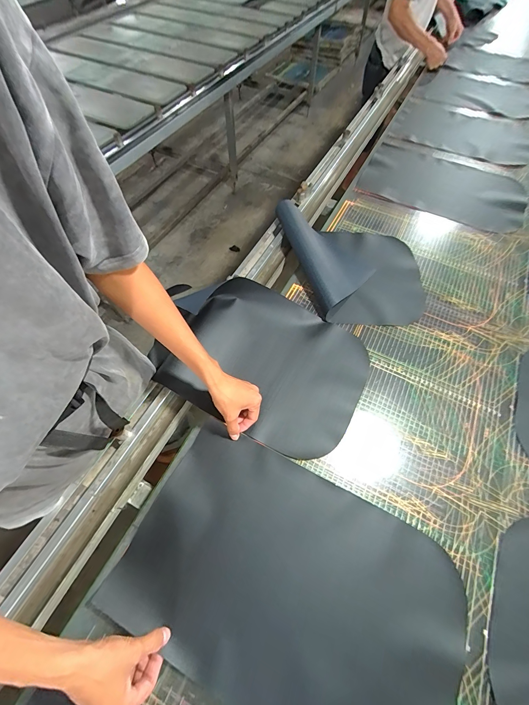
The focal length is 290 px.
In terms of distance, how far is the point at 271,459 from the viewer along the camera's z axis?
54.6 cm

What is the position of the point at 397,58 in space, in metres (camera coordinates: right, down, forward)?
(0.711, -1.568, 1.546)

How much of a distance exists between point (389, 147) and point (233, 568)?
1.418m

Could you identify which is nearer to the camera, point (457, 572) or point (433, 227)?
point (457, 572)

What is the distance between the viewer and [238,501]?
1.724 ft

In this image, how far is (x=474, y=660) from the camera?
1.378 ft

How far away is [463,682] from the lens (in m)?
0.410

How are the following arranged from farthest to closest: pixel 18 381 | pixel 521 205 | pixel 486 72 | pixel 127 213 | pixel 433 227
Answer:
pixel 486 72 → pixel 521 205 → pixel 433 227 → pixel 127 213 → pixel 18 381

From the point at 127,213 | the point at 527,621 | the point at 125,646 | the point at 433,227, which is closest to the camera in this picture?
the point at 127,213

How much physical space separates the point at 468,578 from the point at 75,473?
64.2 cm

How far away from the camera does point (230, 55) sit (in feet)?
4.641

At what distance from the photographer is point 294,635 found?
0.430 meters

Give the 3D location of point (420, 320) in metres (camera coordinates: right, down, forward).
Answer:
(0.386, -0.079, 0.719)

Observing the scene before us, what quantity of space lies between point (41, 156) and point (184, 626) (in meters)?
0.589

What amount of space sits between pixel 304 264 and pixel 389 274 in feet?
0.810

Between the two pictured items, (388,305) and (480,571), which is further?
(388,305)

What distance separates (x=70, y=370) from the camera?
0.343 meters

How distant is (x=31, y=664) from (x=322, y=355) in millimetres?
597

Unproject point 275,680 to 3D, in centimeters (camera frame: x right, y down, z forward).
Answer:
(1.5, 45.2, 40.1)

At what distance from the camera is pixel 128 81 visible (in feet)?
4.711

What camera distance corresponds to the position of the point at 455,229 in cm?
89.3

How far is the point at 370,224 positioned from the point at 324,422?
62.4 centimetres

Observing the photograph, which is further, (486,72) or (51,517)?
(486,72)
